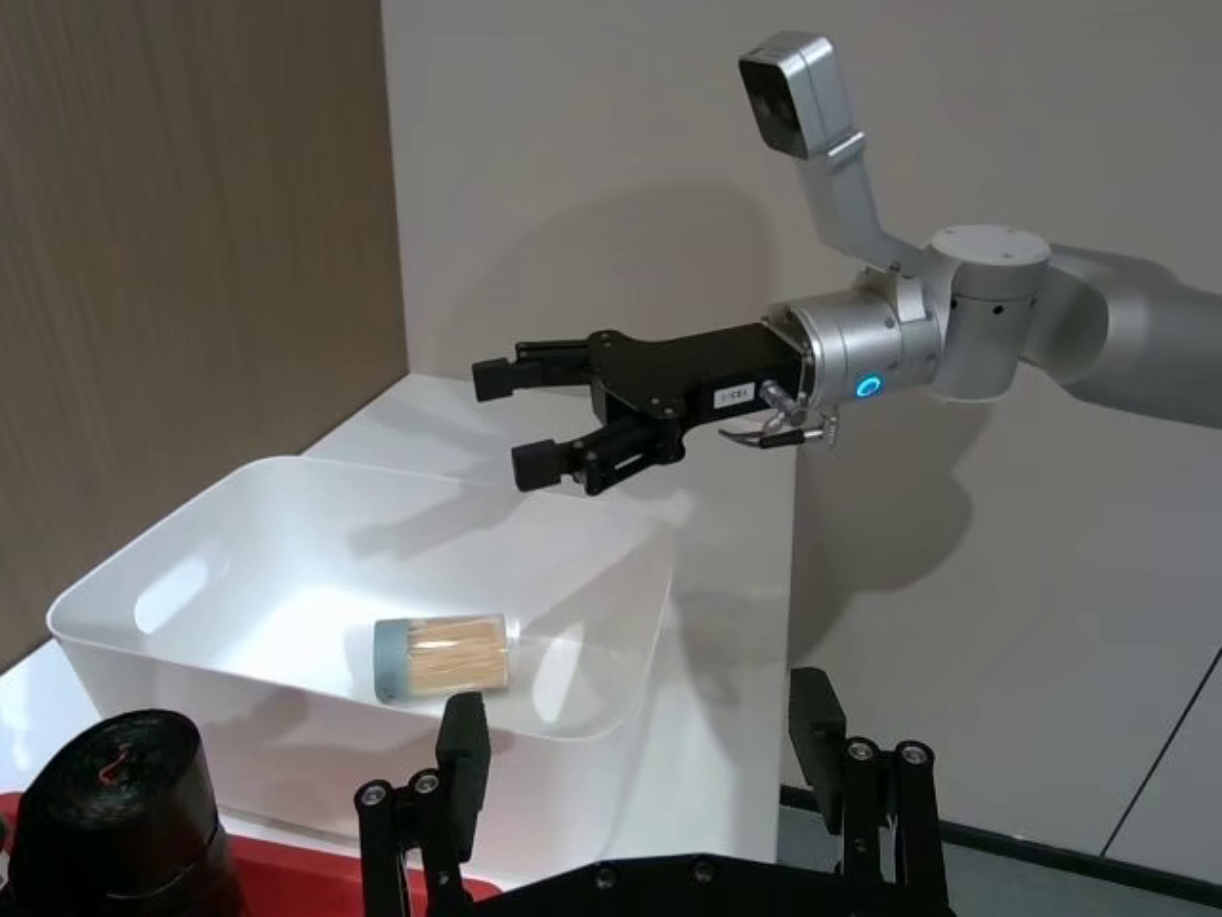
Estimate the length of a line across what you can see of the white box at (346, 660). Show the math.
Physical size ~ 22.3 cm
Edges: (313, 828), (384, 470)
Size in pixels = sqrt((384 - 313)**2 + (828 - 470)**2) = 365 px
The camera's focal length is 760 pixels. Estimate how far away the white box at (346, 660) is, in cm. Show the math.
Distance = focal length * physical size / size in pixels = 760 * 22.3 / 365 = 46.4 cm
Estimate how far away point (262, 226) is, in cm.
66.3
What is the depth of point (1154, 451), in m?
0.822
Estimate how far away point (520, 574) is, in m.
0.522
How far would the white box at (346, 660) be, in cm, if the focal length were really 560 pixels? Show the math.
Distance = focal length * physical size / size in pixels = 560 * 22.3 / 365 = 34.2 cm
